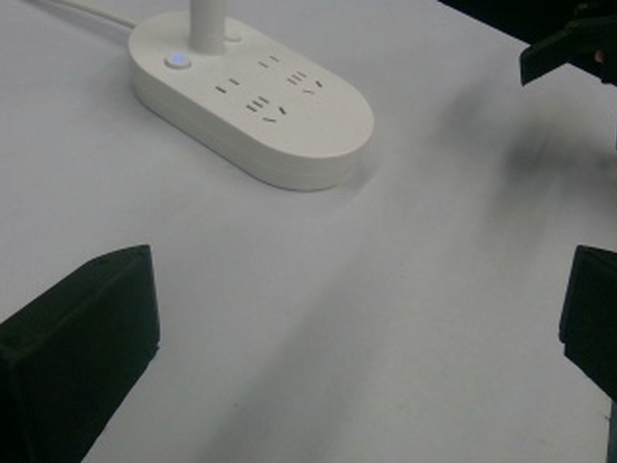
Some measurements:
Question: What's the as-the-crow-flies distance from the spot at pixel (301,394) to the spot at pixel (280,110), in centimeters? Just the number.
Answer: 16.7

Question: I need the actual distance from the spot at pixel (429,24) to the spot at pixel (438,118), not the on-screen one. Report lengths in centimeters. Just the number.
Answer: 17.2

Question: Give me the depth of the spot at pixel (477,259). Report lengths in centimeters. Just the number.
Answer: 26.4

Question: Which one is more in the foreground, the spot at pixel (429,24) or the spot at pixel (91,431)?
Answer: spot at pixel (91,431)

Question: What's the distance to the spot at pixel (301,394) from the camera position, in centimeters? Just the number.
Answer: 19.1

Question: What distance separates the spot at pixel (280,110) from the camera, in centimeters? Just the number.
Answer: 26.3

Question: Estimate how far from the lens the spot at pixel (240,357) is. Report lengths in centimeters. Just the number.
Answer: 19.6

